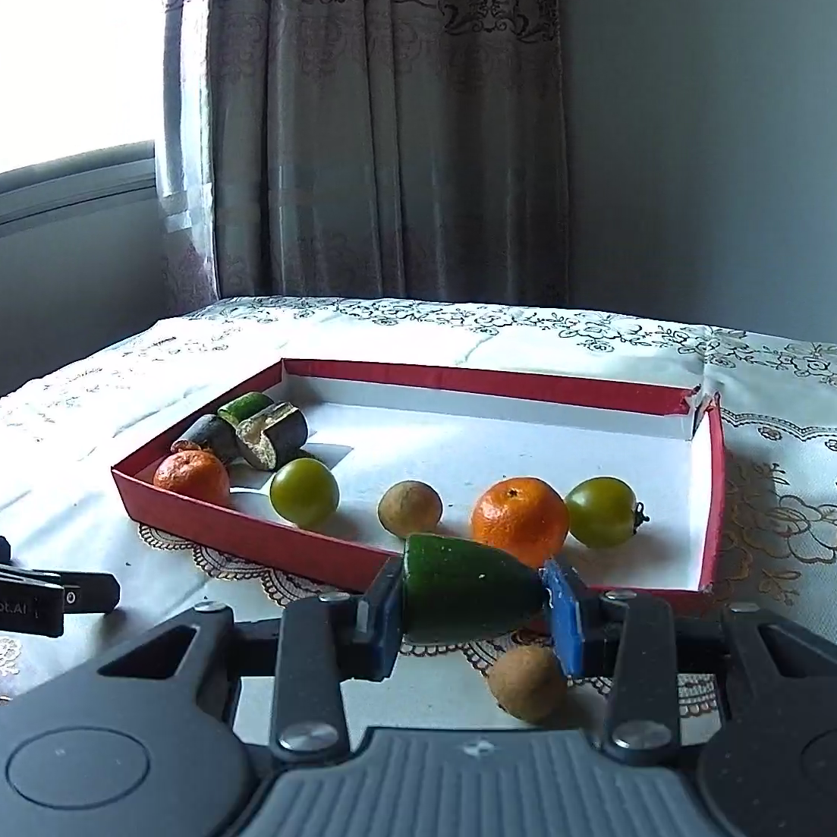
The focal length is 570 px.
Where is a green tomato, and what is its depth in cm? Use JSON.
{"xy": [302, 492], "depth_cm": 27.1}
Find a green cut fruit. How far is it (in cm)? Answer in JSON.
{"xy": [463, 591], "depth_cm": 11.8}
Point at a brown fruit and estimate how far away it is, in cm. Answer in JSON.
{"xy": [526, 680], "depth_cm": 17.4}
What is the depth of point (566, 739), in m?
0.057
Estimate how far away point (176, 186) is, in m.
0.798
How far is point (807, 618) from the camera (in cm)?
21.1
